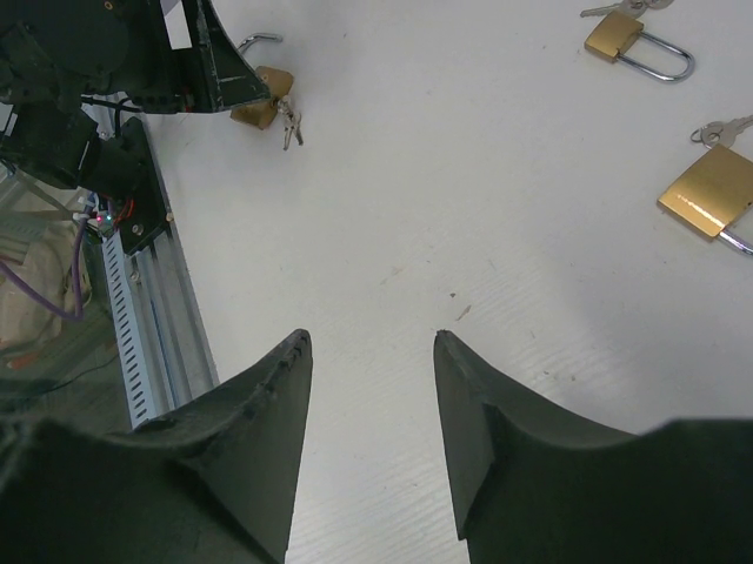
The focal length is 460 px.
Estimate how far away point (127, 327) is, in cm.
51.7
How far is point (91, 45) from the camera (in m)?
0.272
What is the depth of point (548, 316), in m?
0.309
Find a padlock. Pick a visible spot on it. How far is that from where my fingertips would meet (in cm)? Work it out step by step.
Where the fingertips would meet: pixel (373, 339), depth ≈ 14.9 cm
Padlock: pixel (618, 29), depth ≈ 32.3 cm
Ahead = object depth − fingertip depth = 32.3 − 14.9 = 17.4 cm
Right of the fingertips ≈ 17.3 cm
Down from the fingertips ≈ -20.0 cm
Total distance = √(ahead² + right² + down²) = √(17.4² + 17.3² + (-20.0)²) = 31.7 cm
